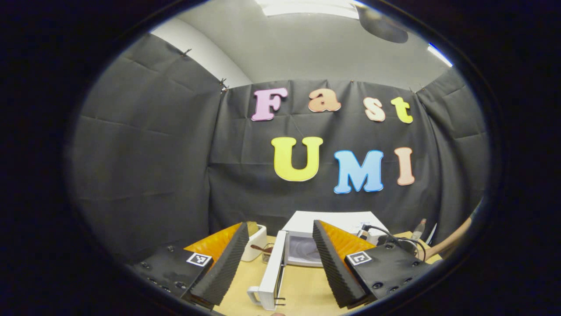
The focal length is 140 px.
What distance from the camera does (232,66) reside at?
2133 mm

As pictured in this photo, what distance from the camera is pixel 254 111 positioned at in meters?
1.078

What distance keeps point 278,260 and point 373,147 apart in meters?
0.982

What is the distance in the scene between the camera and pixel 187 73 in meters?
0.706

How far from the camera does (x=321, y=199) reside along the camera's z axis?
0.866 meters

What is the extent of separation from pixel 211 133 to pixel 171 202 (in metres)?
0.676

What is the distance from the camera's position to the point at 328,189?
2.865ft

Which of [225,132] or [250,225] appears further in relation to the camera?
[225,132]

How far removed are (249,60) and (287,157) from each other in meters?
2.675

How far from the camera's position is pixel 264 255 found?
519mm

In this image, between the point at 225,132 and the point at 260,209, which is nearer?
the point at 260,209

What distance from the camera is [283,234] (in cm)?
46.2

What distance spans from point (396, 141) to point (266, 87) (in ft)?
4.058

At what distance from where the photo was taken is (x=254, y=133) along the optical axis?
3.368 ft

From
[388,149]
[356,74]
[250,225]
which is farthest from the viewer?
[356,74]

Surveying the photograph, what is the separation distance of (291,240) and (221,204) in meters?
0.611

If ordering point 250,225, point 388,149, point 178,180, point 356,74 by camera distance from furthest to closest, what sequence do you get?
point 356,74, point 388,149, point 178,180, point 250,225

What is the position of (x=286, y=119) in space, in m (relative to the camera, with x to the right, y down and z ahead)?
(0.032, -0.355, 1.023)

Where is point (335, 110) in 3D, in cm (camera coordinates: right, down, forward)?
(41.9, -44.2, 97.4)

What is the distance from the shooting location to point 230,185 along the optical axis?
37.17 inches

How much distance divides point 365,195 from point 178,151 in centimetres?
129.8

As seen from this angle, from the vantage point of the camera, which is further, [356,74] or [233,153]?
[356,74]

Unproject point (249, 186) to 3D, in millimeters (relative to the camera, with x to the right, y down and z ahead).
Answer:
(-228, 199, 933)
